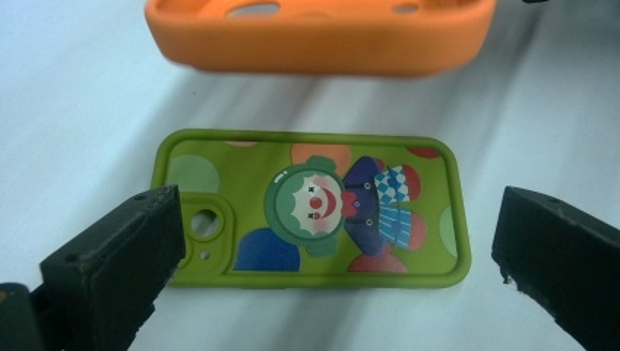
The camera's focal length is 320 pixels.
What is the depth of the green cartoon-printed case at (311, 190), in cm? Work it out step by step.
Real span ≈ 7.4 cm
Opposite edges: (311, 133), (311, 285)
Span in the image = 285 − 133 = 152 px
Depth = focal length × real span ÷ span in the image = 320 × 7.4 ÷ 152 = 15.6 cm
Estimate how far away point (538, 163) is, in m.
0.18
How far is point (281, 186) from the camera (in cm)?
15.4
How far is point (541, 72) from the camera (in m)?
0.20
